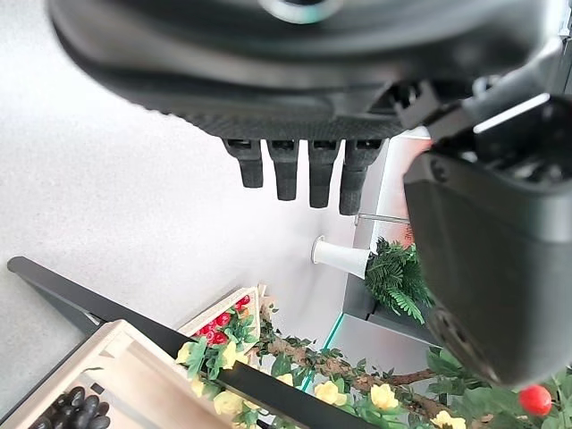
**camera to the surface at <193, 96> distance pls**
~57 millimeters

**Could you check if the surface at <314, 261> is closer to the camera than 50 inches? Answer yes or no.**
no

